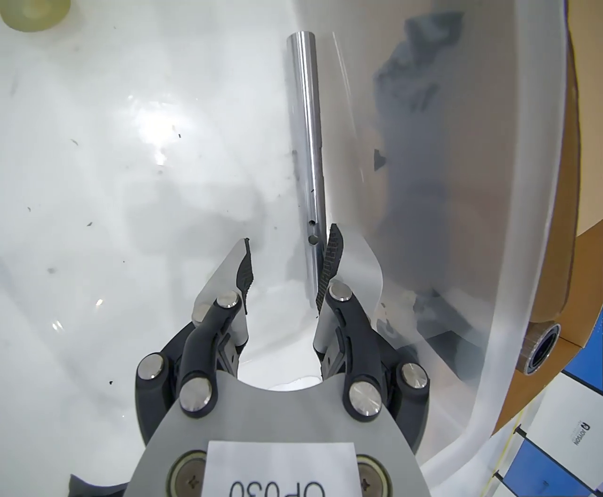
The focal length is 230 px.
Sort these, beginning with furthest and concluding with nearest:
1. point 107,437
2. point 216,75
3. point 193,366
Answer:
1. point 107,437
2. point 216,75
3. point 193,366

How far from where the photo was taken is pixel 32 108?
0.092 meters

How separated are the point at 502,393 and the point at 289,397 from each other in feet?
0.283

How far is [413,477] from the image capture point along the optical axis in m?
0.046

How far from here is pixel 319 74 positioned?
0.385 feet

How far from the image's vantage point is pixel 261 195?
0.131 meters

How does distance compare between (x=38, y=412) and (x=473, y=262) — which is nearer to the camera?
(x=473, y=262)

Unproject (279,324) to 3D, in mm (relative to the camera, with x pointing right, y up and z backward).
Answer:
(-5, -57, -158)

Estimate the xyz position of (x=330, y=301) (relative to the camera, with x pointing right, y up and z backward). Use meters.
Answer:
(0.016, -0.023, -0.087)

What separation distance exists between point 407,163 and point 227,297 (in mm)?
87

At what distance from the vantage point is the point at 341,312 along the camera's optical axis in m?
0.082

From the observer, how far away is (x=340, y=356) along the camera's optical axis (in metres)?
0.074

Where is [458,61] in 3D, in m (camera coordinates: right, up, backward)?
(0.048, 0.050, -0.058)

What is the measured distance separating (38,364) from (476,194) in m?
0.215

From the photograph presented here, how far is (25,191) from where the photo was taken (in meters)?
0.099

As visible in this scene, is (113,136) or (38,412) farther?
(38,412)

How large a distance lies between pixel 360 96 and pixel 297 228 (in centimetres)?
7.7

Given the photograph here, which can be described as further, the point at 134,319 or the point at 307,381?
the point at 307,381

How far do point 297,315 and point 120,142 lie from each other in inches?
5.47

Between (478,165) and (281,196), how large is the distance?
0.307ft

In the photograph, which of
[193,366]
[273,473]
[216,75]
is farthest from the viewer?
[216,75]

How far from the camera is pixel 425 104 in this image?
72 mm

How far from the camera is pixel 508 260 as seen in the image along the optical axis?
63mm
